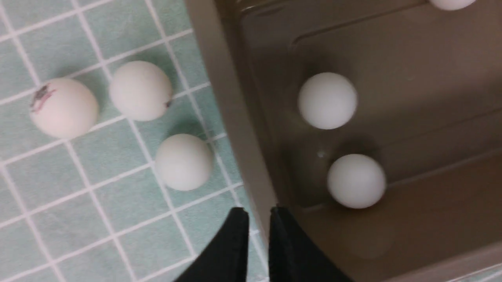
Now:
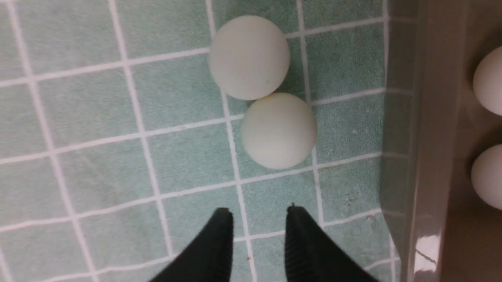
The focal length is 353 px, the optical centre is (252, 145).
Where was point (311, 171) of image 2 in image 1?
[228, 191]
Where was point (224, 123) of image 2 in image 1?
[149, 168]
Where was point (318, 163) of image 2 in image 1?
[232, 183]
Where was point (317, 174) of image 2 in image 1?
[234, 192]
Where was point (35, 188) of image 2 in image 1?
[20, 246]
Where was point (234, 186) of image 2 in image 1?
[171, 215]
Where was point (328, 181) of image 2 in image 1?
[246, 195]
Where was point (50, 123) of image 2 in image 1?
[21, 194]
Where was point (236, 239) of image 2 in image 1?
[184, 259]
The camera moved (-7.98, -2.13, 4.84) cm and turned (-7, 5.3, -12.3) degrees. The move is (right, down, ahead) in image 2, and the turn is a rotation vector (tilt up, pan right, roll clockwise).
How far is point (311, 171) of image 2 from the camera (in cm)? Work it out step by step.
Same point in image 1: (228, 191)
Lens distortion: small
Without the rotation = (228, 191) rotated by (7, -5.3, 12.3) degrees = (191, 139)
Parallax in x = 191 - 311 = -120 px
Pixels from centre = 191 - 252 = -61 px
Depth = (focal length × move right - pixels from centre × move ahead) / parallax = (353 × (-7.98) - (-61) × 4.84) / (-120) = (-2816.94 - (-295.24)) / (-120) = -2521.7 / (-120) = 21.0 cm
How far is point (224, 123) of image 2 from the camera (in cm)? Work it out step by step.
Same point in image 1: (149, 168)
Lens distortion: small
Without the rotation = (149, 168) rotated by (7, -5.3, 12.3) degrees = (114, 98)
Parallax in x = 114 - 224 = -110 px
Pixels from centre = 114 - 252 = -138 px
Depth = (focal length × move right - pixels from centre × move ahead) / parallax = (353 × (-7.98) - (-138) × 4.84) / (-110) = (-2816.94 - (-667.92)) / (-110) = -2149.02 / (-110) = 19.5 cm
